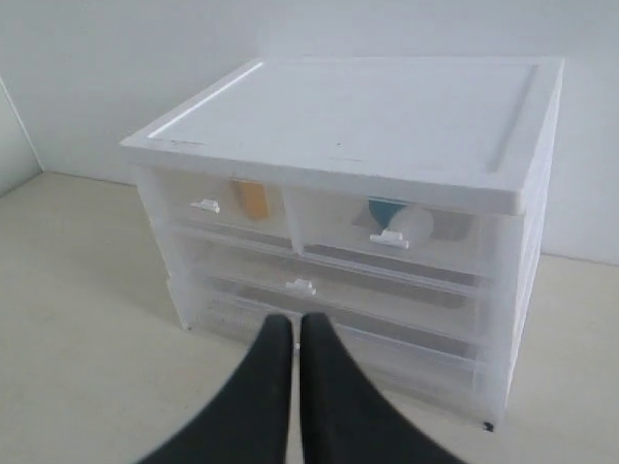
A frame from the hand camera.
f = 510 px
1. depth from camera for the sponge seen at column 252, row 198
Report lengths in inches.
I'd estimate 17.6 inches.
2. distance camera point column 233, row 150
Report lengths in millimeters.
427 millimeters, roughly.
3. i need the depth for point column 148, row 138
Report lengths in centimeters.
46.6 centimeters.
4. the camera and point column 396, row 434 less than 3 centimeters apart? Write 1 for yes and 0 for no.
0
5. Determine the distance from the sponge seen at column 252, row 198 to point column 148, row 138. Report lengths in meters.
I get 0.115 meters.
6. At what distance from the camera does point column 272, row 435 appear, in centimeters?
Estimated at 7.2 centimeters.
